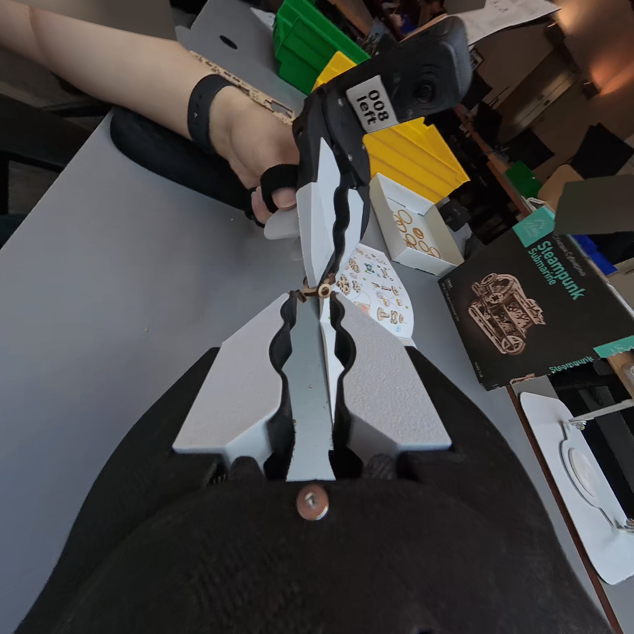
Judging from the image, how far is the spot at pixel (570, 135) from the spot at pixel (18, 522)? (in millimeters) Looks like 6861 millimeters.
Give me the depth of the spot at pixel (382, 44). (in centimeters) Close to 89.8 centimeters.
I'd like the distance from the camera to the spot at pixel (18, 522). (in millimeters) Close to 125 millimeters.
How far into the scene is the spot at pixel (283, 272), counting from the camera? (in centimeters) 29.4 centimeters or so.
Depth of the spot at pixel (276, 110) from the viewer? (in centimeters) Looks like 47.3 centimeters.
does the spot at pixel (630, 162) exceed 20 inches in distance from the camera yes
